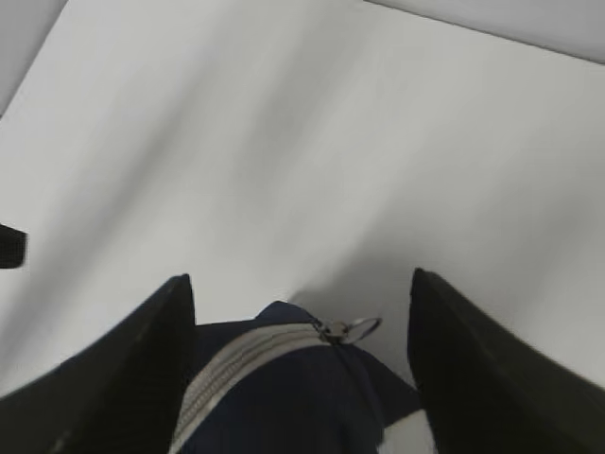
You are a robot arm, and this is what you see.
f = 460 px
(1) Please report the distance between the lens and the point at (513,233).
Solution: About 0.295 meters.
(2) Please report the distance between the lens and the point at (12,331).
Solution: About 0.531 meters.
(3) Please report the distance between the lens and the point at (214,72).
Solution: About 0.471 meters.
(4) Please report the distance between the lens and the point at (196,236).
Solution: About 0.428 meters.
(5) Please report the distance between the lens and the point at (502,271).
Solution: About 0.293 meters.
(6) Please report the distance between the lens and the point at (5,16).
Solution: About 0.648 meters.
